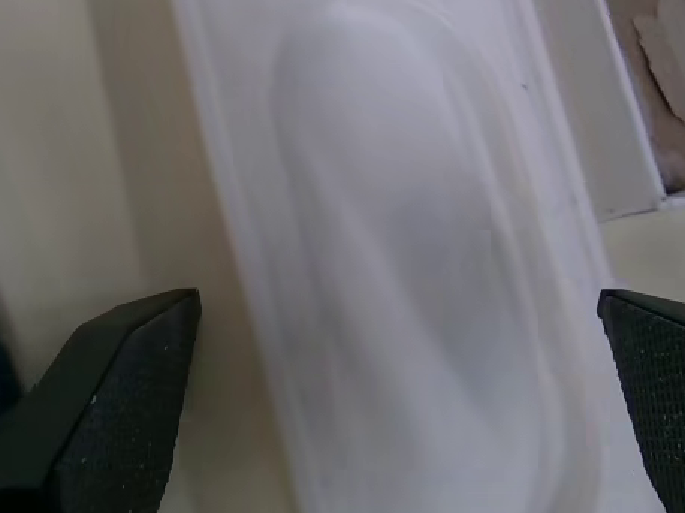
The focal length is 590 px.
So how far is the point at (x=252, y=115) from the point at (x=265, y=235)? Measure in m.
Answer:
Estimated: 0.024 m.
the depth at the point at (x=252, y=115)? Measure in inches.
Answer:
It's roughly 4.4 in from the lens.
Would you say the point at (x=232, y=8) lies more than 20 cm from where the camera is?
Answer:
no
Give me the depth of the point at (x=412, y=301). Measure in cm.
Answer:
Estimated at 11.9 cm.
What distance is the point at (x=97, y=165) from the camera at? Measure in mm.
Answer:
Maybe 102 mm.
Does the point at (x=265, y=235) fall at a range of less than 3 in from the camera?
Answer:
no
